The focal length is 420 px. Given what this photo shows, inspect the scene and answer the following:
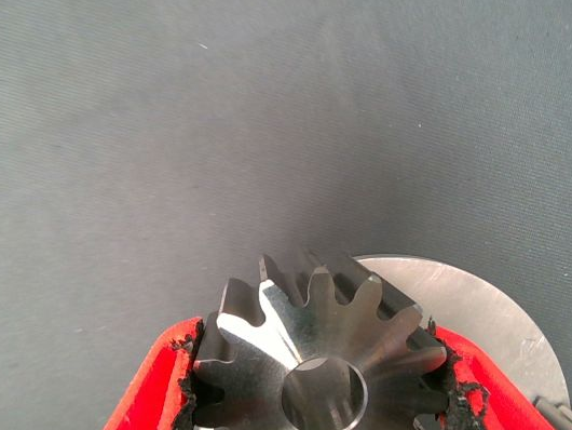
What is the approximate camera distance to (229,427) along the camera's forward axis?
0.245 feet

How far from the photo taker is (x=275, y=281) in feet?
0.25

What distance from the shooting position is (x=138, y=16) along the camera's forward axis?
0.15 meters

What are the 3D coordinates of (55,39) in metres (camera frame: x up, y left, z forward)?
(0.062, 0.081, 0.148)

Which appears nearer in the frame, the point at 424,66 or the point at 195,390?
the point at 195,390

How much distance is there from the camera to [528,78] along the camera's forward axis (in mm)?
155

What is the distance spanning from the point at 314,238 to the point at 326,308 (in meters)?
0.08

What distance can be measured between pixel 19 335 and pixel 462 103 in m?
0.18

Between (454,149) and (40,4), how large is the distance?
15.5 cm

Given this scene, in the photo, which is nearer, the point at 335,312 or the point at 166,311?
the point at 335,312

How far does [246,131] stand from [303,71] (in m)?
0.03

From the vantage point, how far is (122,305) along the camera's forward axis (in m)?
0.15

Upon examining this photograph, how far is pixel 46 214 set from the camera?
0.495ft

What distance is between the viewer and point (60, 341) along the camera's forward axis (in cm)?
15.4

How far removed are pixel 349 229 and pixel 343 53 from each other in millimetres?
63

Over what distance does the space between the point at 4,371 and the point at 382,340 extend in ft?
0.50

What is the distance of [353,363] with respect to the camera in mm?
76

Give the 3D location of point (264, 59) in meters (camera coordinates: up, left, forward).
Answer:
(0.055, 0.007, 0.151)

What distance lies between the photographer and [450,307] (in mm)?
141

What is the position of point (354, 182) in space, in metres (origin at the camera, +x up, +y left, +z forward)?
(0.012, -0.025, 0.155)
